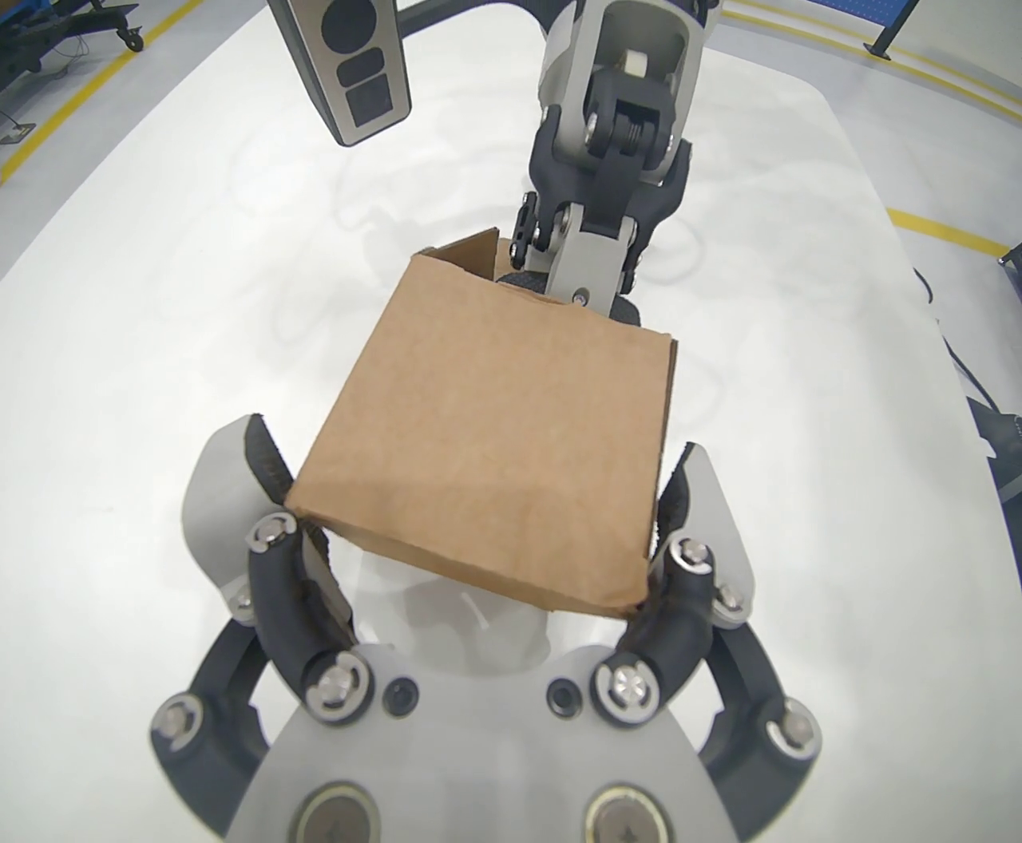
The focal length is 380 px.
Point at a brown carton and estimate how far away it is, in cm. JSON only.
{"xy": [512, 374], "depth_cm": 10.8}
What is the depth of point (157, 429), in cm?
16.7
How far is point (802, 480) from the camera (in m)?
0.186
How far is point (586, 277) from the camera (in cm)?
11.6
